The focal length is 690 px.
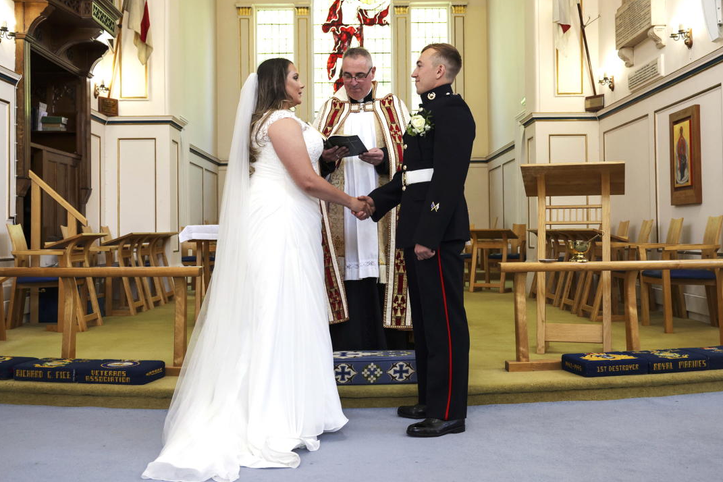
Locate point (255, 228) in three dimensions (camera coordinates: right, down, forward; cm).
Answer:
(-46, -5, 301)

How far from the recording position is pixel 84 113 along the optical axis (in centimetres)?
767

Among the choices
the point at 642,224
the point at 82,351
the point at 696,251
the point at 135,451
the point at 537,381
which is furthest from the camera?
the point at 642,224

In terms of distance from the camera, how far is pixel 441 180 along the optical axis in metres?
2.87

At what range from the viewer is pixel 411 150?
3075 millimetres

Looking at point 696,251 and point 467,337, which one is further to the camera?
point 696,251

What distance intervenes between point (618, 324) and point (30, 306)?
17.3 feet

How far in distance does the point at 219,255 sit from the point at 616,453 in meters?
1.83

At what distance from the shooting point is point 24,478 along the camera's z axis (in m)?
2.45

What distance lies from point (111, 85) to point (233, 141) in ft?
20.4

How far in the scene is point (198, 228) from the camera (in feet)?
18.9

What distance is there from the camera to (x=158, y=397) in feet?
11.5

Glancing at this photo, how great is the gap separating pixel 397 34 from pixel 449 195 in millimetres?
10479

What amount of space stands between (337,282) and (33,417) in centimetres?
167

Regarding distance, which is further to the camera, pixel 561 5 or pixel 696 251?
pixel 561 5

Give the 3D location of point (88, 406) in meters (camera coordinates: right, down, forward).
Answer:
(-1.39, 0.85, 3.54)

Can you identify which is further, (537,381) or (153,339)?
(153,339)

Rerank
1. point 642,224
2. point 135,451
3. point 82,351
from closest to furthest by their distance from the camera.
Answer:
point 135,451 → point 82,351 → point 642,224

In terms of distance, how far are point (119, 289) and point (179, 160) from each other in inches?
94.4

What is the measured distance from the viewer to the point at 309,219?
3095 mm

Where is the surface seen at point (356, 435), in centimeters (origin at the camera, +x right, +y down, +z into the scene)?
(-2, 84, 299)

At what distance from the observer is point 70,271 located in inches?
152

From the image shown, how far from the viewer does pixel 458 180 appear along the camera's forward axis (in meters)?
2.88
